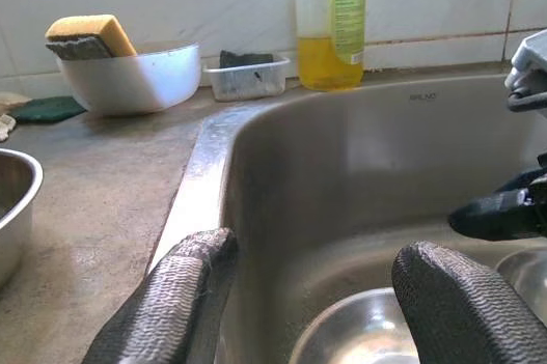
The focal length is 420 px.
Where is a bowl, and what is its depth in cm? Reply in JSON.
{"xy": [141, 84], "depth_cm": 37.6}
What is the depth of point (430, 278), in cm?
8.9
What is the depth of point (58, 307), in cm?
15.1
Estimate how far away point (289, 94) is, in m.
0.433
